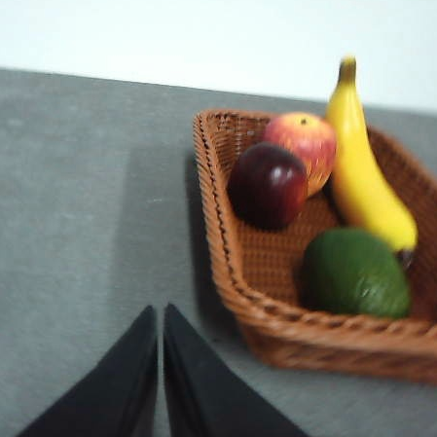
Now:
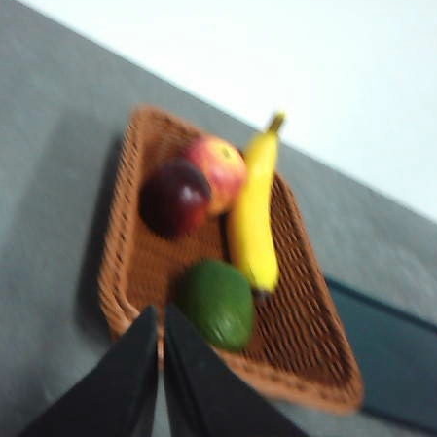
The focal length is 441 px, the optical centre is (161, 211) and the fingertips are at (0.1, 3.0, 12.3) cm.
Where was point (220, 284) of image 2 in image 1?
[351, 250]
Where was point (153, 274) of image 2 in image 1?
[271, 270]
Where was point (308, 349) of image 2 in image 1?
out of view
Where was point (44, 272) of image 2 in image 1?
[158, 295]
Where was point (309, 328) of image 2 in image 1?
out of view
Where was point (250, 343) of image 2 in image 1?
[412, 306]
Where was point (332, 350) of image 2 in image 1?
out of view
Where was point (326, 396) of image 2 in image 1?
out of view
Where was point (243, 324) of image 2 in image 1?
[397, 287]
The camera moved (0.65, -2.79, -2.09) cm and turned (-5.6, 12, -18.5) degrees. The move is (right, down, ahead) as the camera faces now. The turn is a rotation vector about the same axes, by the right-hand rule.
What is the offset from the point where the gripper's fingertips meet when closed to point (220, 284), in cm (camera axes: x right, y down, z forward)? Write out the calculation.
Match in image 1: (351, 250)
Lens distortion: small
Without the rotation = (351, 250) rotated by (5.6, -12, 18.5) degrees = (236, 246)
Disparity in y = 246 - 284 = -38 px
Pixels from centre = 246 - 211 = 35 px
Depth = (focal length * move down - pixels from centre * move ahead) / disparity = (441 * (-2.79) - 35 * (-2.09)) / (-38) = (-1230.39 - (-73.15)) / (-38) = -1157.24 / (-38) = 30.5 cm
Right of the camera = (x - centre x) * depth / focal length = (220 - 161) * 30.5 / 441 = 4.1 cm
Down from the camera = (y - centre y) * depth / focal length = (284 - 211) * 30.5 / 441 = 5.0 cm
From the fingertips = (right, down, depth) - fingertips = (4.1, 5.0, 30.5) - (0.1, 3.0, 12.3) = (4.0, 2.0, 18.2) cm
If I closed now, would that point be between the fingertips? no
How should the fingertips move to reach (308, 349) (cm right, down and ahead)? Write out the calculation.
Match in image 1: out of view, so can't triangulate
Depth ~ 33.6 cm
Right of the camera = (x - centre x) * depth / focal length = (308 - 161) * 33.6 / 441 = 11.2 cm
Down from the camera = (y - centre y) * depth / focal length = (349 - 211) * 33.6 / 441 = 10.5 cm
From the fingertips = (right, down, depth) - fingertips = (11.2, 10.5, 33.6) - (0.1, 3.0, 12.3) = (11.1, 7.5, 21.3) cm
If I closed now, would that point be between the fingertips? no
